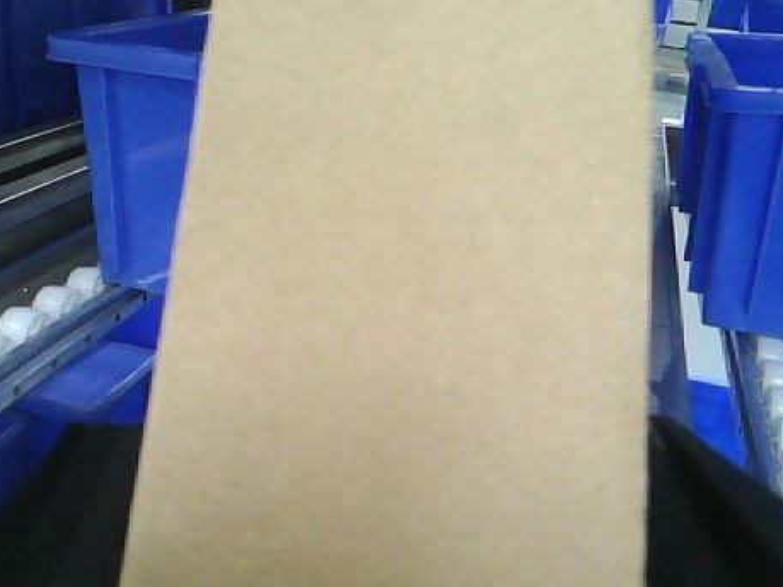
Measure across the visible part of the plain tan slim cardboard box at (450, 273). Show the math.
Real span ≈ 4.9 cm
Endpoints: (173, 269), (649, 276)
Span in the image = √((649 − 173)² + (276 − 269)²) = 476 px
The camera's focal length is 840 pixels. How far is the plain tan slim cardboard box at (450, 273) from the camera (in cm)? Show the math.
Depth = focal length × real span ÷ span in the image = 840 × 4.9 ÷ 476 = 8.6 cm
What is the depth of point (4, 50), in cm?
82.9
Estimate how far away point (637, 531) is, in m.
0.082
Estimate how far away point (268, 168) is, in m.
0.090
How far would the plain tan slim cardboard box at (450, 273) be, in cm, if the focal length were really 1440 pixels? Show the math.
Depth = focal length × real span ÷ span in the image = 1440 × 4.9 ÷ 476 = 14.8 cm
